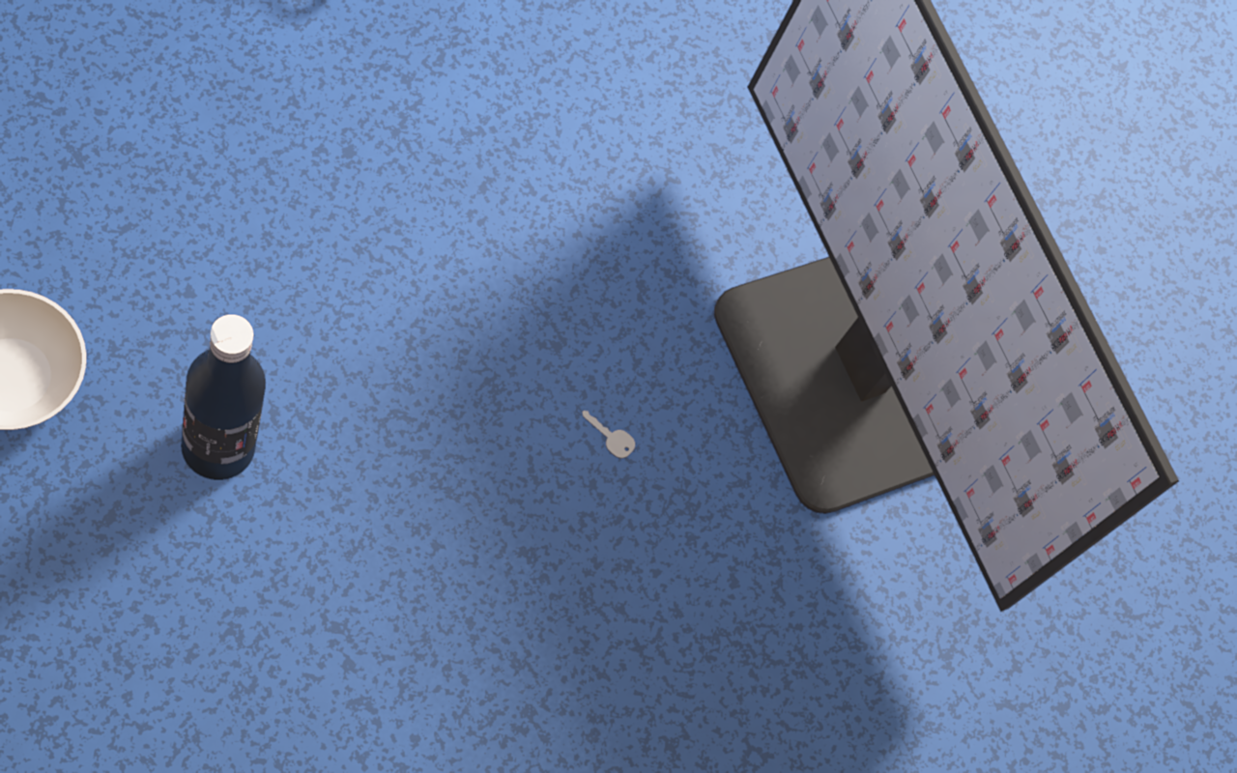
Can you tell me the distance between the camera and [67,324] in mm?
1738

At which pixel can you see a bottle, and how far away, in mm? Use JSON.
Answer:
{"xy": [223, 403], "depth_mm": 1612}

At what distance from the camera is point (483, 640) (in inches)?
68.79

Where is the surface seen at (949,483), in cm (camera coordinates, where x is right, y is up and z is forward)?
(27.0, -7.9, 176.2)

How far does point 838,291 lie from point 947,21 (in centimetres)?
32.7

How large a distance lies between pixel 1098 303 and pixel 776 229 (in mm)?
310

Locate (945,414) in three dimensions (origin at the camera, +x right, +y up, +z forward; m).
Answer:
(0.262, -0.022, 1.732)

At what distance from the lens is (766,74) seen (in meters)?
1.843

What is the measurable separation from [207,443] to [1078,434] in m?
0.662

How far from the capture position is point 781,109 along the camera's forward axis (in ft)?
6.028

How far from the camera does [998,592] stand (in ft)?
5.711

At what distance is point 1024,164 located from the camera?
6.668 ft

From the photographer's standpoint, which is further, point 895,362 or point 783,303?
point 783,303

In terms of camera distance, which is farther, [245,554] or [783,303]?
[783,303]

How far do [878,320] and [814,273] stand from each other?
152 mm

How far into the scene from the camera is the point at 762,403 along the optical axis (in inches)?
73.59

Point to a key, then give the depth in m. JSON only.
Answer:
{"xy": [614, 439], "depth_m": 1.835}

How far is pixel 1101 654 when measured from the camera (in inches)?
73.18

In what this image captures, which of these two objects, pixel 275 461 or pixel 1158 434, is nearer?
pixel 275 461
